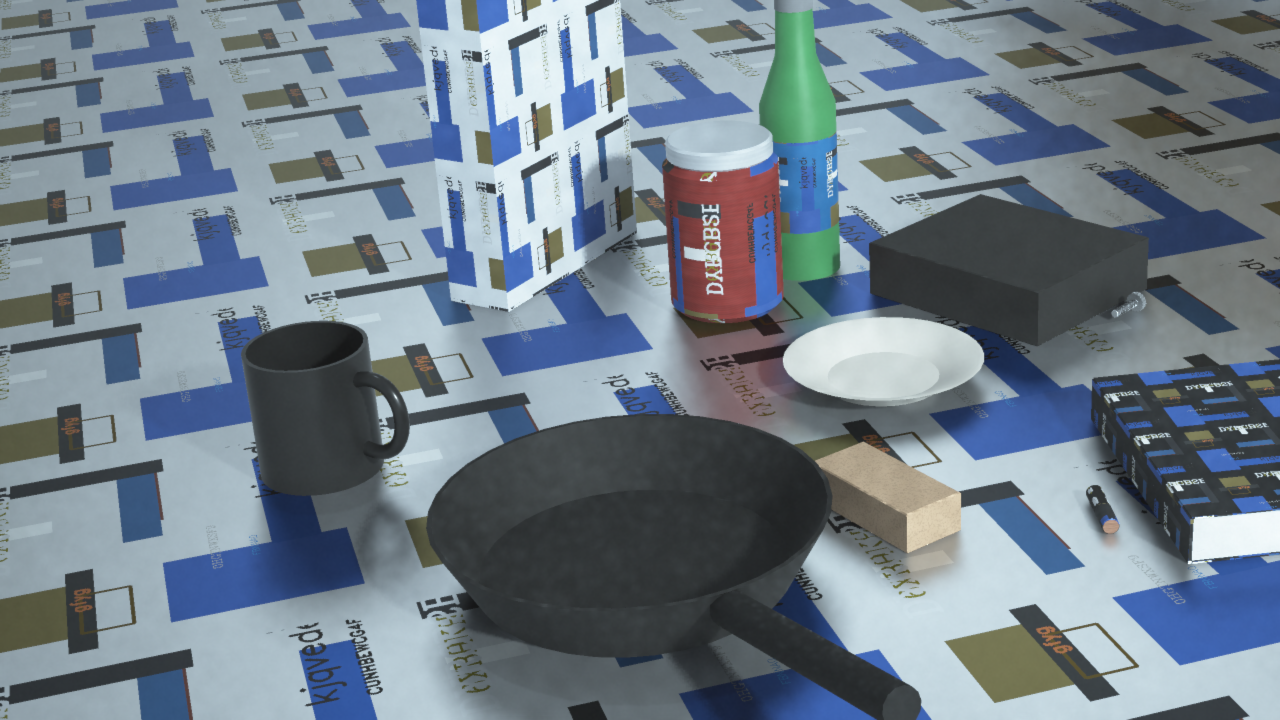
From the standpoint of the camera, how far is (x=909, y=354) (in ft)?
4.732

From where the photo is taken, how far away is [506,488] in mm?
1254

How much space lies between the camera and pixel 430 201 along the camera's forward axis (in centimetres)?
182.5

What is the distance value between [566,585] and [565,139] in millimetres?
521

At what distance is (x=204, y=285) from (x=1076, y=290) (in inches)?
28.17

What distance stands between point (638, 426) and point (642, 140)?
0.707m

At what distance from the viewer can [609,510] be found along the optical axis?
1.260 metres

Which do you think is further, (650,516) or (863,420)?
(863,420)

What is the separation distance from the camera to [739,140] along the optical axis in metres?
1.492

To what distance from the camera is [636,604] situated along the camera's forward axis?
45.48 inches

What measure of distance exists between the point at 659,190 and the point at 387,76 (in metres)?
0.524

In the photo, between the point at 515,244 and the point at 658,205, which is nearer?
the point at 515,244

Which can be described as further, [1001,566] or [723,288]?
[723,288]

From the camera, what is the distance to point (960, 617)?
1.126 meters

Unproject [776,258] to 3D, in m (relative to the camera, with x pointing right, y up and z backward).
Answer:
(0.104, 0.077, -1.523)

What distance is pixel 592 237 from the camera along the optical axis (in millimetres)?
1656

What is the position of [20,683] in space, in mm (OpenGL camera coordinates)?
(-351, -183, -1131)
